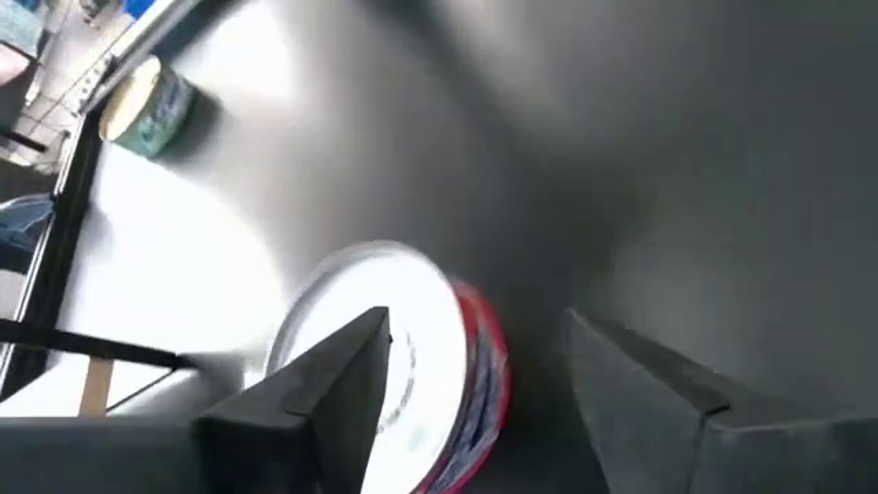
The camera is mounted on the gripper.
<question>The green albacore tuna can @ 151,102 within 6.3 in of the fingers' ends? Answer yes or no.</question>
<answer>no</answer>
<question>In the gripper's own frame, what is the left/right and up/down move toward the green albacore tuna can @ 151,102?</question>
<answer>The alignment correction needed for the green albacore tuna can @ 151,102 in the gripper's own frame is 25.9 cm left and 4.7 cm up.</answer>
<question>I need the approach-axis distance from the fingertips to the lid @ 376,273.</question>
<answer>Along where the gripper points, the separation between its tips and the lid @ 376,273 is 3.4 cm.</answer>
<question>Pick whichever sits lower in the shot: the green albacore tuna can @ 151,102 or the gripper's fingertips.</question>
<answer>The gripper's fingertips are lower in the shot.</answer>
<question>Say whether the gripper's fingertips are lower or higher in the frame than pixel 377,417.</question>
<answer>The gripper's fingertips are higher in the frame.</answer>
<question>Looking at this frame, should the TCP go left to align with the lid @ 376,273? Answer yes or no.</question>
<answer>yes</answer>
